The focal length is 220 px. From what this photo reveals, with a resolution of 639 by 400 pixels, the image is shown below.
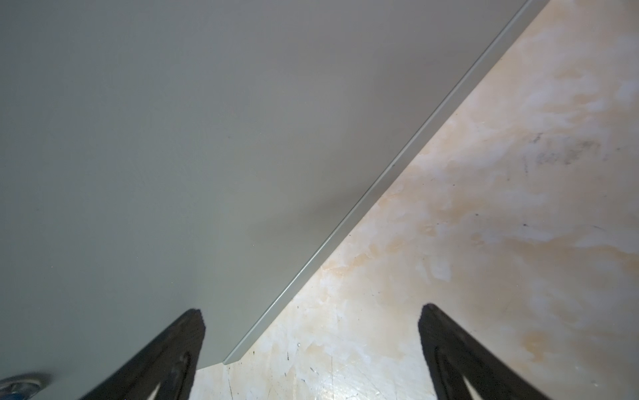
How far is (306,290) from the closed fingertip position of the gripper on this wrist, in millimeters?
137

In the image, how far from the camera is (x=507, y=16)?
0.499ft

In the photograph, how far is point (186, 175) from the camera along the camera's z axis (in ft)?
0.325

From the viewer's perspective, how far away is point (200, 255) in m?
0.133

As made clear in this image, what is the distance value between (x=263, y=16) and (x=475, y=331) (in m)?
0.195

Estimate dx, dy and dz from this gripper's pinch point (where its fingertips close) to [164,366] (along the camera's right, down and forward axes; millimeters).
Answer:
(-45, 2, -23)

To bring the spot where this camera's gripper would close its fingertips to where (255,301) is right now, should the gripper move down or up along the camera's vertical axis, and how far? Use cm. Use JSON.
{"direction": "down", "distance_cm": 4.3}

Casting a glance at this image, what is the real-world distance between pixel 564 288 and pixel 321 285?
0.162 m

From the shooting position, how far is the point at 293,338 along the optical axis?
0.218 metres

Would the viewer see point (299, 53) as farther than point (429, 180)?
No

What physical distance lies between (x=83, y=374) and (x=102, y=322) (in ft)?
0.172

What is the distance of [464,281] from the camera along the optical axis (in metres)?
0.150

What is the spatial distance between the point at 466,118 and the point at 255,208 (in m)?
0.173

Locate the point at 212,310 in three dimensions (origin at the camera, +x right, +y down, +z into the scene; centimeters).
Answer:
(-7.6, 8.7, 17.3)

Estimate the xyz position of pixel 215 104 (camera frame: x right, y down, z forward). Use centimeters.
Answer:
(-3.7, -3.1, 8.9)

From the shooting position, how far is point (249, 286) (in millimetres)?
181

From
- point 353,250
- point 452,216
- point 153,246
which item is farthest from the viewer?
point 353,250

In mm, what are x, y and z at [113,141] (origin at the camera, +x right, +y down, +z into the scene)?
(-69, -16, 78)

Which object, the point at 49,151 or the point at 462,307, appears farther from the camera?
the point at 462,307

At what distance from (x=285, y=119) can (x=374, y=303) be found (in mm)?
153

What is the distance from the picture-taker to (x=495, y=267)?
143mm

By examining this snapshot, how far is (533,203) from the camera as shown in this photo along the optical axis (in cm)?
13.9

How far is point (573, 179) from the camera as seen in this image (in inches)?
5.19

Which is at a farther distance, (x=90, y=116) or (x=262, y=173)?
(x=262, y=173)

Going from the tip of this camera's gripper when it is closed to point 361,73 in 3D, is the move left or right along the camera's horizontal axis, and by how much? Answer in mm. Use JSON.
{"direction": "right", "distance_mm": 28}

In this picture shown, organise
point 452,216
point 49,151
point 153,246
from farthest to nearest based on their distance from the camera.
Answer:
point 452,216 > point 153,246 > point 49,151

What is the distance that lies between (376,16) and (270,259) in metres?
0.156
